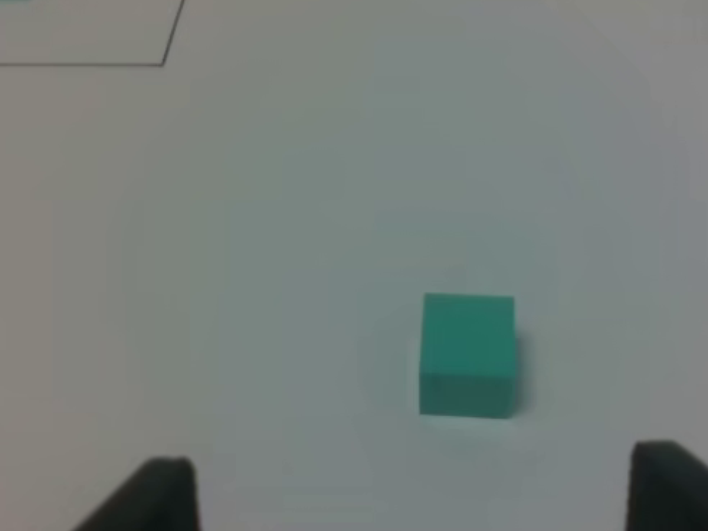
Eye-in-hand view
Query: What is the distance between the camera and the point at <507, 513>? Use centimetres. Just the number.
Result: 36.2
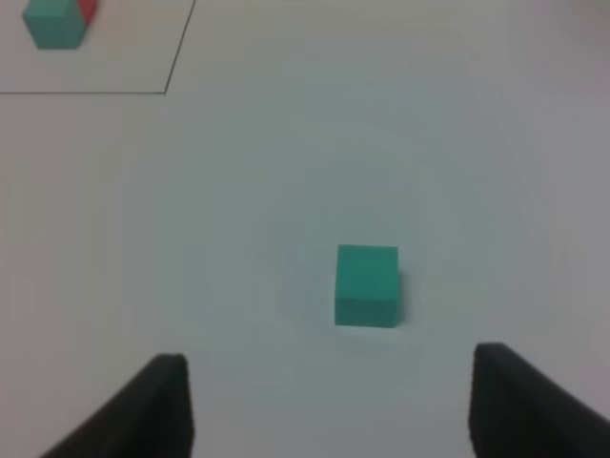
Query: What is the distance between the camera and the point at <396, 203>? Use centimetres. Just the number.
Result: 45.3
